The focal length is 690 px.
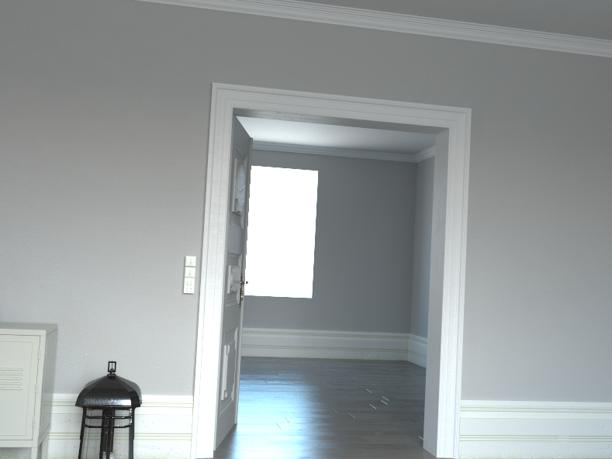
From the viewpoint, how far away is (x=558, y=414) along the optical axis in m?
4.44

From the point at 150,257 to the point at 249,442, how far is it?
4.52 ft

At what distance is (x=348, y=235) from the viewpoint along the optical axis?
908 centimetres

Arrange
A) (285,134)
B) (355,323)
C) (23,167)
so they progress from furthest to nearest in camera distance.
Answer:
(355,323) > (285,134) > (23,167)

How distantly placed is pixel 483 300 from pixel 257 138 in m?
4.81

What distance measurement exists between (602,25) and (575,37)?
23cm

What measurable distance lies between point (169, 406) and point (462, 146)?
240 centimetres

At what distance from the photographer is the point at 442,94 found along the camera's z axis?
4411 mm

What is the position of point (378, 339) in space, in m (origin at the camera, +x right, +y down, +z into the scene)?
(0.96, 1.45, 9.05)

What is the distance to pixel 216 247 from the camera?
13.3 feet

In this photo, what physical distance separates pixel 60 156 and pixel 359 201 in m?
5.63

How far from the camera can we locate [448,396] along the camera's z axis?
14.1 feet

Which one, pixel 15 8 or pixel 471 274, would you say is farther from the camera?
pixel 471 274

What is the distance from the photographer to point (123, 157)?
3985 mm

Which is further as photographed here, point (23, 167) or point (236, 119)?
point (236, 119)

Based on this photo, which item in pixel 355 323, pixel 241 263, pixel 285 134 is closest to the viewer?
pixel 241 263

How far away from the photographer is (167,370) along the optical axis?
3.98 m

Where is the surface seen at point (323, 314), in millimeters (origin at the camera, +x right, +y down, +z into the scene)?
(221, 1106, 8952)

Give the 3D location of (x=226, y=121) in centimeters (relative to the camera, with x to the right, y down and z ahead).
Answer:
(-48, -65, 410)

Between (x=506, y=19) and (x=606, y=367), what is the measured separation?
235 cm

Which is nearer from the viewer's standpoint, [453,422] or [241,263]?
[453,422]

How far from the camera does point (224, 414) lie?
4.43m

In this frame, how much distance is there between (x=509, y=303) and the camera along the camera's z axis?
4436 millimetres
